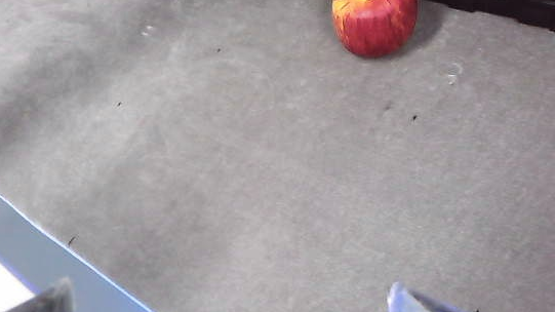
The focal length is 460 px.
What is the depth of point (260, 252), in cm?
37.6
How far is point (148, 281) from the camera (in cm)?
39.7
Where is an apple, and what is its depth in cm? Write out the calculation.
Location: (373, 3)
Edge pixels: (332, 9), (417, 9)
Span in pixels = 417 - 332 = 85 px
Real span ≈ 6.6 cm
Depth = focal length · real span / span in pixels = 460 · 6.6 / 85 = 35.7 cm
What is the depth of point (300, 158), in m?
0.401
